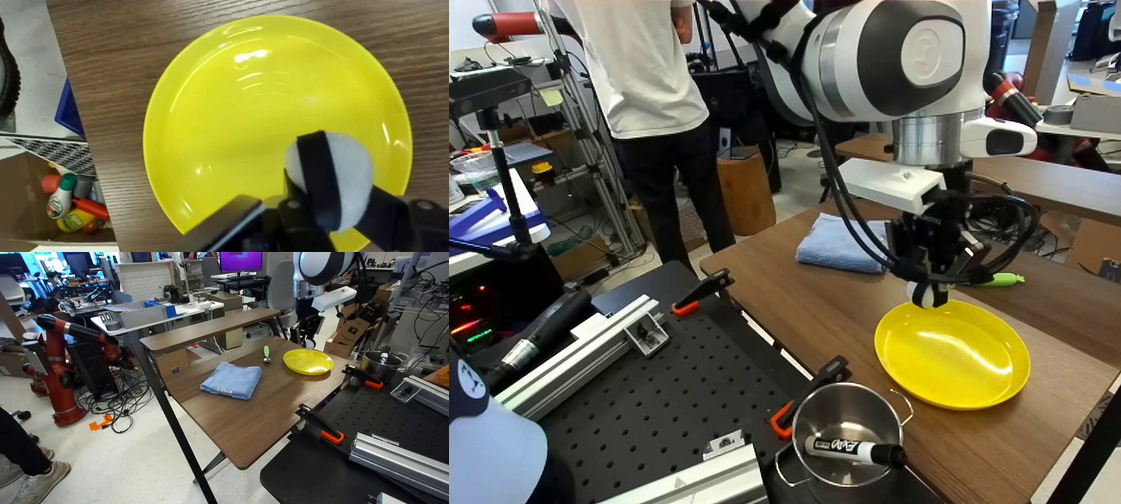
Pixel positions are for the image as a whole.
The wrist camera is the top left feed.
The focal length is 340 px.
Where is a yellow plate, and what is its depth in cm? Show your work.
Pixel: (228, 122)
Edge pixels: (142, 138), (398, 93)
Size in pixels = sqrt((398 - 142)^2 + (138 - 93)^2) = 260 px
True size ≈ 18.5 cm
Depth = focal length * true size / size in pixels = 340 * 18.5 / 260 = 24.2 cm
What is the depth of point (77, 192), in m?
0.981
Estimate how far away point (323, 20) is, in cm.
24.0
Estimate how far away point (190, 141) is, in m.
0.269
